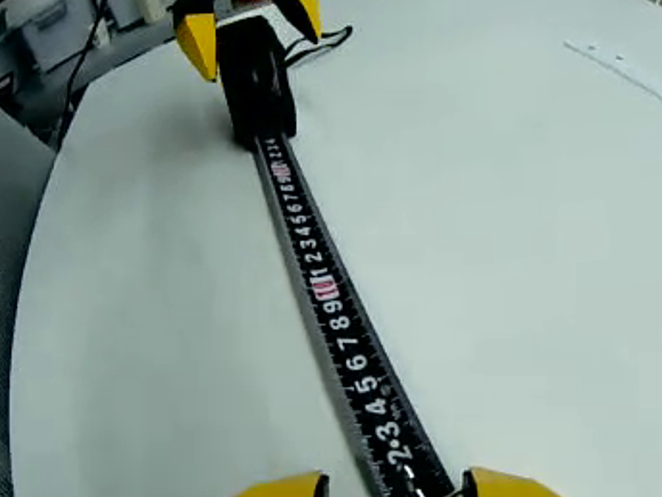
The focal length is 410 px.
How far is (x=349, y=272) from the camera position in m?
0.198

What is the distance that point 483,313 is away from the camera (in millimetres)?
169

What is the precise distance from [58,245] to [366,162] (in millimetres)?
243

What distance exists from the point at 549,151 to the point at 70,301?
12.95 inches

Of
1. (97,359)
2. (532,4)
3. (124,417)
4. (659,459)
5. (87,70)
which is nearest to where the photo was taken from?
(659,459)

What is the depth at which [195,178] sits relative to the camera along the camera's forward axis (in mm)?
281

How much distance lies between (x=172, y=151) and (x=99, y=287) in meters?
0.138

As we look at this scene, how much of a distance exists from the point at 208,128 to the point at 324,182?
0.144 metres

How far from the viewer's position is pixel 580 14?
0.468 metres

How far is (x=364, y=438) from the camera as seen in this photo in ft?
0.411

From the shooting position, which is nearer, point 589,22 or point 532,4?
point 589,22

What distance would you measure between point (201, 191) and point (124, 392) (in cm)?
14.2

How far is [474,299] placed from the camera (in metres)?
0.174

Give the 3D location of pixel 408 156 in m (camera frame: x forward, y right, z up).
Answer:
(0.253, 0.048, 0.059)

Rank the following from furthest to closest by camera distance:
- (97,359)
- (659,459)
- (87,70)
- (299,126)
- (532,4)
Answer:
(87,70) > (532,4) > (299,126) > (97,359) > (659,459)

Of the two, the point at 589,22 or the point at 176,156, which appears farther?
the point at 589,22

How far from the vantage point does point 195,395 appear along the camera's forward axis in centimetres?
16.7

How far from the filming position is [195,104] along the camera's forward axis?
37.3 cm

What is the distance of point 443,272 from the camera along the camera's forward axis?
0.613 ft

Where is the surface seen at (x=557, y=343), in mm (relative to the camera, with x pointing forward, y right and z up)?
(151, 96, -40)

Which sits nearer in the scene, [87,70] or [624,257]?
[624,257]

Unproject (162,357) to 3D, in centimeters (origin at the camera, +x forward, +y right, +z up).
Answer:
(18.4, -8.5, -5.1)

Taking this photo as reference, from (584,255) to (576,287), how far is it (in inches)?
0.92
